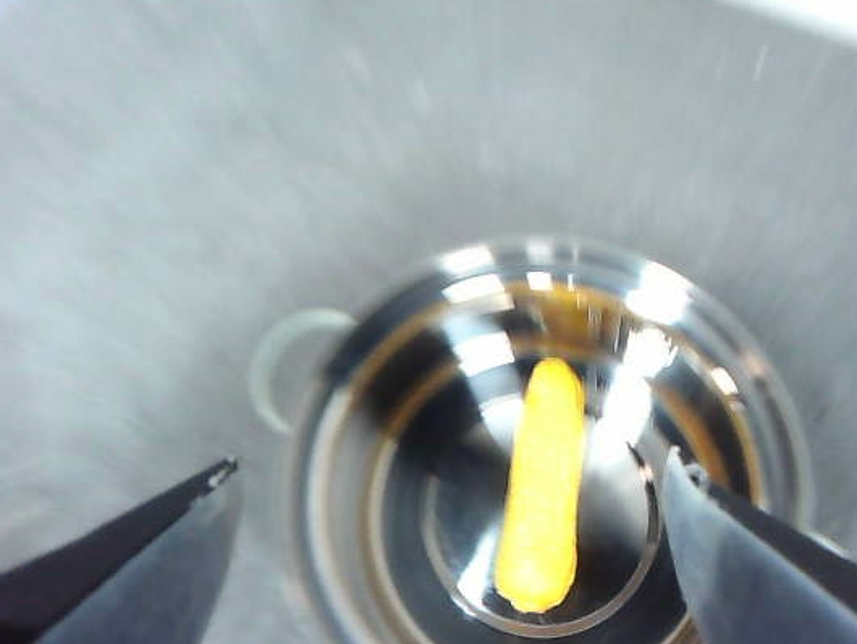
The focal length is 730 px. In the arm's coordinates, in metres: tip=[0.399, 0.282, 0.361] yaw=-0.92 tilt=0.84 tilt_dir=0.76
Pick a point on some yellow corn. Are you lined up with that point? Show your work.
Yellow corn: pixel (537, 541)
Spot straight below the gripper: (527, 642)
Gap right in the image ≈ 0.009 m
Gap up in the image ≈ 0.043 m
Image right, in the arm's axes = (cos(yaw), sin(yaw)) = (cos(-0.92), sin(-0.92)) = (0.606, -0.796)
Image up, in the arm's axes = (-sin(yaw), cos(yaw)) = (0.796, 0.606)
Move = gap right × image right + gap up × image up = 0.009 × (0.606, -0.796) + 0.043 × (0.796, 0.606) = (0.040, 0.019) m
Goal = tip + move = (0.399, 0.282) + (0.040, 0.019) = (0.439, 0.301) m
Length of the move = √(0.040² + 0.019²) = 0.044 m
Lined up (within 0.02 m)? 0.044 ≥ 0.02, so no
